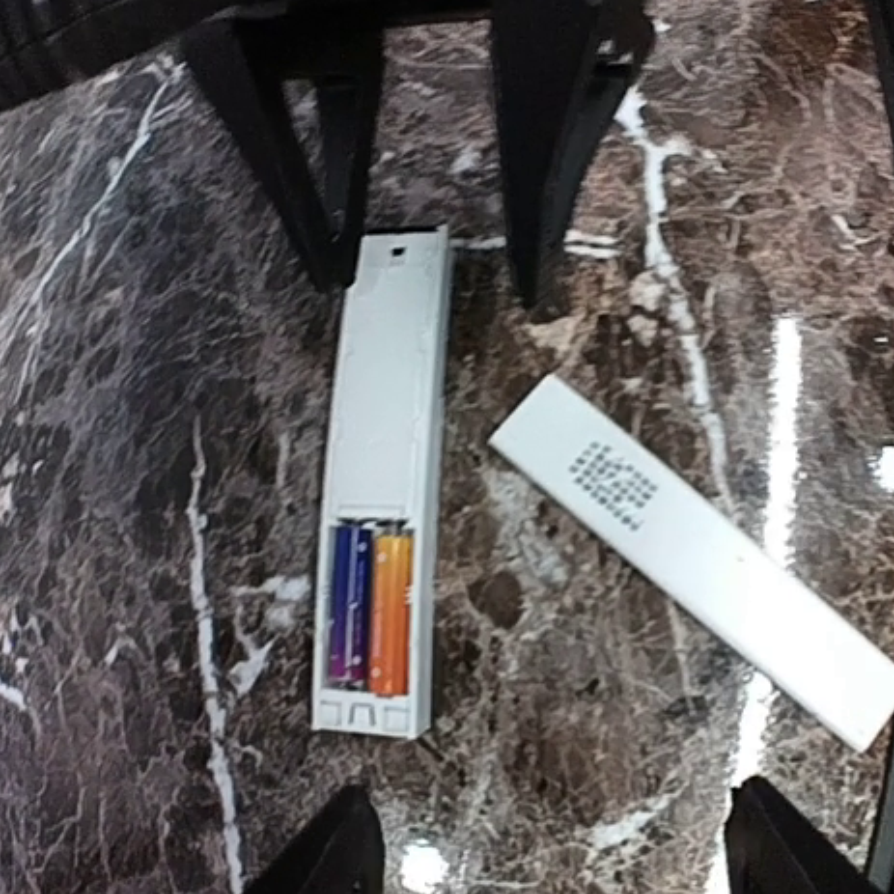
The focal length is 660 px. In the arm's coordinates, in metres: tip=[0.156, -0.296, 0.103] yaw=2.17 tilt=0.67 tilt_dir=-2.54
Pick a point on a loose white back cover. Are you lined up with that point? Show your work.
Loose white back cover: at (701, 558)
Where the gripper would land, going straight down: (554, 731)
Offset right in the picture ≈ 0.043 m
Offset up in the picture ≈ 0.049 m
Picture right, in the arm's axes = (cos(yaw), sin(yaw)) = (cos(2.17), sin(2.17)) = (-0.564, 0.826)
Picture up, in the arm's axes = (-sin(yaw), cos(yaw)) = (-0.826, -0.564)
Move = offset right × picture right + offset up × picture up = 0.043 × (-0.564, 0.826) + 0.049 × (-0.826, -0.564) = (-0.065, 0.008) m
Goal = tip + move = (0.156, -0.296) + (-0.065, 0.008) = (0.091, -0.288) m
Length of the move = √((-0.065)² + 0.008²) = 0.065 m
Lined up (within 0.02 m)? 0.065 ≥ 0.02, so no
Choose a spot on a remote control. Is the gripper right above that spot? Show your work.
Remote control: at (387, 414)
Where the gripper would land, going straight down: (554, 731)
Offset right in the picture ≈ -0.046 m
Offset up in the picture ≈ 0.088 m
Picture right, in the arm's axes = (cos(yaw), sin(yaw)) = (cos(2.17), sin(2.17)) = (-0.564, 0.826)
Picture up, in the arm's axes = (-sin(yaw), cos(yaw)) = (-0.826, -0.564)
Move = offset right × picture right + offset up × picture up = -0.046 × (-0.564, 0.826) + 0.088 × (-0.826, -0.564) = (-0.047, -0.088) m
Goal = tip + move = (0.156, -0.296) + (-0.047, -0.088) = (0.109, -0.384) m
Length of the move = √((-0.047)² + (-0.088)²) = 0.100 m
Lined up (within 0.02 m)? 0.100 ≥ 0.02, so no
